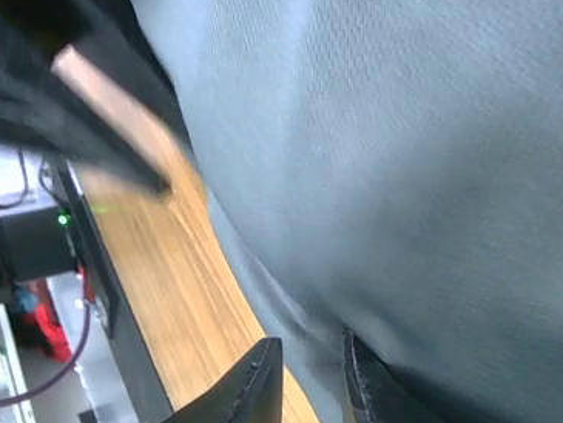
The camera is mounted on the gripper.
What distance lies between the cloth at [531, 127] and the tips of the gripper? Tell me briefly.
Right now, the cloth at [531, 127] is 82 millimeters from the gripper tips.

